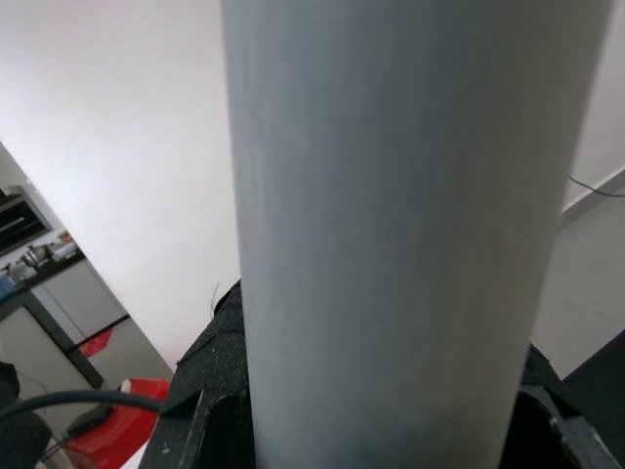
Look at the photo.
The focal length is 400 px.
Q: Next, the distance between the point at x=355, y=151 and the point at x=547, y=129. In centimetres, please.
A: Around 2.4 centimetres.
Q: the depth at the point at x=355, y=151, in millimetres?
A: Around 47 millimetres.
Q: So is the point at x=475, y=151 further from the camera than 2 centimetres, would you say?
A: Yes.
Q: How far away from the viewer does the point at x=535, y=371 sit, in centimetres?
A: Around 6.8 centimetres.
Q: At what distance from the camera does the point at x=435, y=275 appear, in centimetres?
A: Around 5.1 centimetres.
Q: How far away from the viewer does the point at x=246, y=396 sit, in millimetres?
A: Around 61 millimetres.
